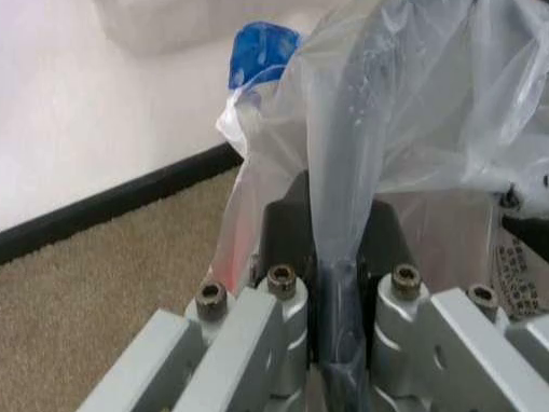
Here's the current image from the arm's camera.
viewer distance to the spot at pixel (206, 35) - 37 centimetres
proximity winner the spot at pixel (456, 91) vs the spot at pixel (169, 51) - the spot at pixel (456, 91)
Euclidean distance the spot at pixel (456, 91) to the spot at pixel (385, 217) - 6 centimetres
